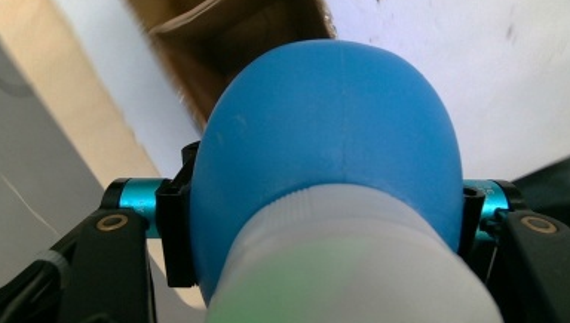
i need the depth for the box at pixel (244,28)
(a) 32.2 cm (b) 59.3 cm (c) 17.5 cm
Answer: (a)
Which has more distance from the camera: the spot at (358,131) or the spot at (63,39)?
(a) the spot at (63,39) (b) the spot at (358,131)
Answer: (a)
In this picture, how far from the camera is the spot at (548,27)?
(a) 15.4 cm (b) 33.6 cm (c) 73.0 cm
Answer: (b)
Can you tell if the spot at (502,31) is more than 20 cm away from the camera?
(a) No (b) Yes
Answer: (b)
